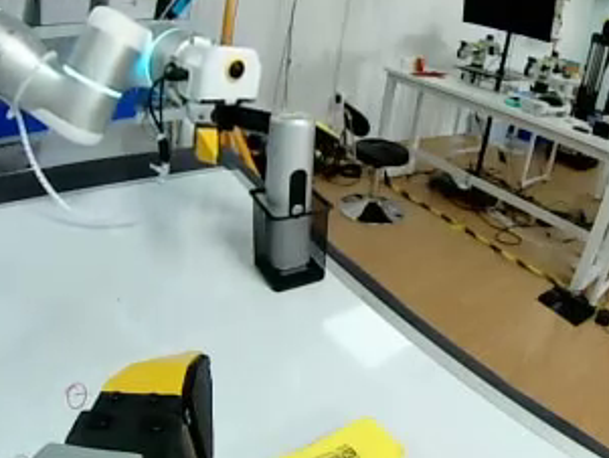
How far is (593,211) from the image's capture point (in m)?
2.582

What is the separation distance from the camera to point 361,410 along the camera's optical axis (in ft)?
1.154

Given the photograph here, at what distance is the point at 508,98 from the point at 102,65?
1.978 meters

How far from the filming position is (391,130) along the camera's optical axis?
3316mm

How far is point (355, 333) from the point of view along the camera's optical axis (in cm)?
43.9

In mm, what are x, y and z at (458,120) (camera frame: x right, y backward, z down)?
(1428, -3738, -1025)

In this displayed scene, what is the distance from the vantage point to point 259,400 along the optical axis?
362 millimetres

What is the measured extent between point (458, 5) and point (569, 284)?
265.8 centimetres

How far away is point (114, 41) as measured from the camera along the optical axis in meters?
0.467

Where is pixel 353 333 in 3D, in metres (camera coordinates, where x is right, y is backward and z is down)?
(0.046, -0.439, 0.109)

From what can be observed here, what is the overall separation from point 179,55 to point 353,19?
104.11 inches

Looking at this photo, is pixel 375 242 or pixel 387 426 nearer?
pixel 387 426

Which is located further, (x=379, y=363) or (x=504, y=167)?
(x=504, y=167)

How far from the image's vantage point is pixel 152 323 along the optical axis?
0.438 m

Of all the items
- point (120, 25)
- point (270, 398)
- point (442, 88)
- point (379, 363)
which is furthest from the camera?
point (442, 88)

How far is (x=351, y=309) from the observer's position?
47.5 cm

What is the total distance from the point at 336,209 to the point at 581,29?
183.69 inches

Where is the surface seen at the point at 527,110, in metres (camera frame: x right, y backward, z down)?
(1.022, -1.736, -0.554)

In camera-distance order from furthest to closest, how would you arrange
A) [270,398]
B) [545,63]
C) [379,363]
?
[545,63], [379,363], [270,398]

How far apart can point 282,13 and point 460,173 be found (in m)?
1.572

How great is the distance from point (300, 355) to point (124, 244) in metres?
0.304

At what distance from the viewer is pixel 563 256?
2021mm

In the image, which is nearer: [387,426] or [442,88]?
[387,426]
